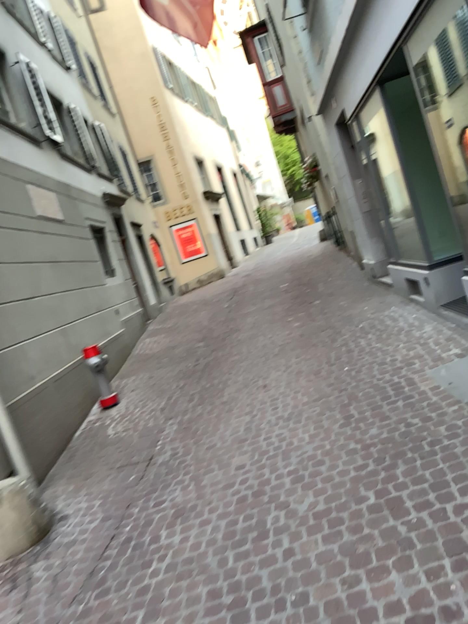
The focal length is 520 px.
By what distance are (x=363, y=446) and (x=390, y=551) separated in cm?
98

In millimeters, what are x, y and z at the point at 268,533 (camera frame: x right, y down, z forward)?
(173, 1164, 2721)

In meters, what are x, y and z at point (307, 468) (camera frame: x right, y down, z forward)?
(0.44, 0.97, 3.22)

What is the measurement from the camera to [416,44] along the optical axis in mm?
3824

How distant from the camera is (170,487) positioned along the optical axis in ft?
12.2

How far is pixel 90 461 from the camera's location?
15.5 ft

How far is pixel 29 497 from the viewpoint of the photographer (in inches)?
145

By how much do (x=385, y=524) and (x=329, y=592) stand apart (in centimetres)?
43

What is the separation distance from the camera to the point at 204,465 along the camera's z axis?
3855 mm

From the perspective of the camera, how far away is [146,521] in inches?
133

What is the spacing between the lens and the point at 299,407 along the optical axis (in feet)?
14.0

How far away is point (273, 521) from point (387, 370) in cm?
192

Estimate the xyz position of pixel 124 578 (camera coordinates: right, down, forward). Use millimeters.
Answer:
(-612, 1481, 2895)

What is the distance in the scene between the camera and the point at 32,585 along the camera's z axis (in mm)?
3127

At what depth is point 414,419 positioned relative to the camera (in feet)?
10.7
